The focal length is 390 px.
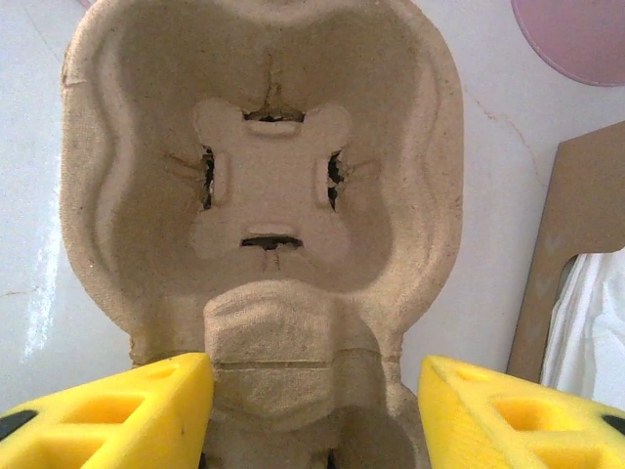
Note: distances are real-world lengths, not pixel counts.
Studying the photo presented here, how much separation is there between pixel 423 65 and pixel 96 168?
0.091 meters

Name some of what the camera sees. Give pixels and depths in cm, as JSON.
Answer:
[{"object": "carrier", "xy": [265, 187], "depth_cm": 13.9}]

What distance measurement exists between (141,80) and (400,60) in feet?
0.242

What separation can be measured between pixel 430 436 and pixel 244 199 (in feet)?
0.304

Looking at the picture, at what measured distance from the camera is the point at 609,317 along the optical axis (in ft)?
0.501

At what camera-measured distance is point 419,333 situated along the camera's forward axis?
186 millimetres

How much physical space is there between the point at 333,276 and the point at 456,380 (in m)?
0.054

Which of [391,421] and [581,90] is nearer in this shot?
[391,421]

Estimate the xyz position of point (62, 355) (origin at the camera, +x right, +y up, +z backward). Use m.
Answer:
(-0.109, -0.053, -0.167)

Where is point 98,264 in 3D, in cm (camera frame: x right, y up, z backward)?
(-5.2, -0.7, -9.3)

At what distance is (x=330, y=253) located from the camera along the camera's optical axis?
0.138m

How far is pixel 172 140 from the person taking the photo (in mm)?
117

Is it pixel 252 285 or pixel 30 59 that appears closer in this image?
pixel 252 285

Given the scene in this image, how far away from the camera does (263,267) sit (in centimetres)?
11.8

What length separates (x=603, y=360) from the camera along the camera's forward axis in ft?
0.496

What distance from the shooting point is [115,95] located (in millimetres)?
97

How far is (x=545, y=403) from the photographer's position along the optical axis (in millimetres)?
68

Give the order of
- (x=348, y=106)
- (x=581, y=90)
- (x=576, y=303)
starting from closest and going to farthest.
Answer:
(x=348, y=106), (x=576, y=303), (x=581, y=90)
